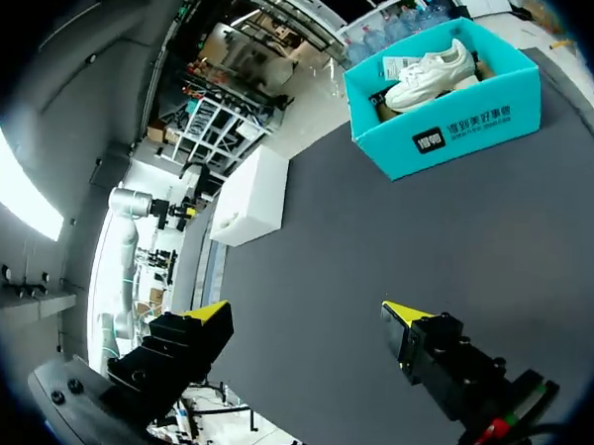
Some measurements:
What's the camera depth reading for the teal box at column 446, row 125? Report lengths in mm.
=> Its depth is about 256 millimetres.
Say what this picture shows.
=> A robot gripper's view of a dark grey table holding an open teal box with a white shoe in it and a white box, with a workshop-like room behind.
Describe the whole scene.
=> Two black gripper fingers with yellow tips reach over a dark grey tabletop. An open teal box with a white shoe inside and a white box sit on the table. Behind them is an indoor space with a white robot arm, metal racks and large water bottles.
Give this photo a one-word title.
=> Workspace
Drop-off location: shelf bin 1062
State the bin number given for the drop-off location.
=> The drop-off location is shelf bin 1062.
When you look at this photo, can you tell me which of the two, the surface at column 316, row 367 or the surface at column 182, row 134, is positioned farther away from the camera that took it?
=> The farther one is the surface at column 182, row 134.
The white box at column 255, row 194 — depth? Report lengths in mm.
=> Close to 680 millimetres.
